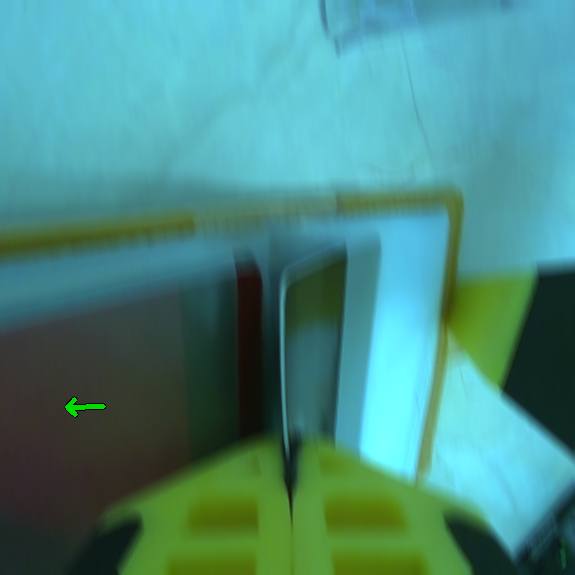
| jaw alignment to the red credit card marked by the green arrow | left by 0.04 metres, then up by 0.02 metres |
